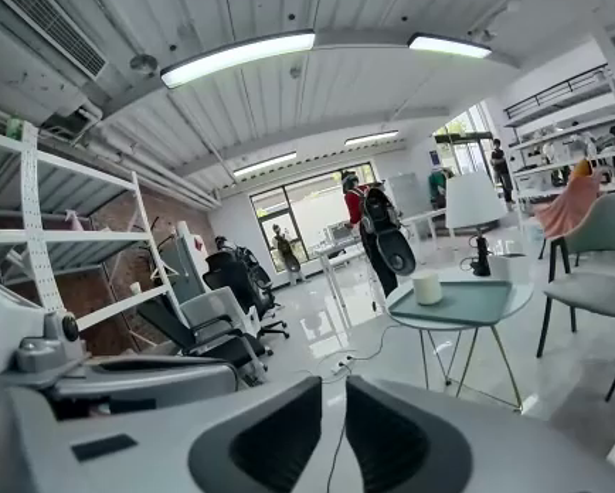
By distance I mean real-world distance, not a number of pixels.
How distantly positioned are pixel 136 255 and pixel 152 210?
1.06 metres

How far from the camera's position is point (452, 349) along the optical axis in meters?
1.14

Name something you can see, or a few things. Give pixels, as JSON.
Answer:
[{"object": "floor cable", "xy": [329, 479]}]

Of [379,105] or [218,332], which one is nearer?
[218,332]

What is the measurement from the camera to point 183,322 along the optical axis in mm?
1548

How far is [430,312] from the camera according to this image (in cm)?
52.3

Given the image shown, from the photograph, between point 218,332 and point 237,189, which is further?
point 237,189

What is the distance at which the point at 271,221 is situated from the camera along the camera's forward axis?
478.0 centimetres

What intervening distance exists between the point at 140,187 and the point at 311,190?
3.21 metres

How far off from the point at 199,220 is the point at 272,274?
204.3cm

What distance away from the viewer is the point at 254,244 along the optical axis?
16.028 ft

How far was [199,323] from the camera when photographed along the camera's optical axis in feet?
5.39

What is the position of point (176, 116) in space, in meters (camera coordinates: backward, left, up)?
(-2.274, 1.597, 1.592)

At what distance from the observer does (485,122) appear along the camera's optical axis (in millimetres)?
4142

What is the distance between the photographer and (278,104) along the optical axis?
2.81m

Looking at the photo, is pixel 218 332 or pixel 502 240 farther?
pixel 502 240

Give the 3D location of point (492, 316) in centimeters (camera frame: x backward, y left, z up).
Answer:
(-37.3, -42.4, -15.3)

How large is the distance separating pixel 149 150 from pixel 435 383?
400.5cm
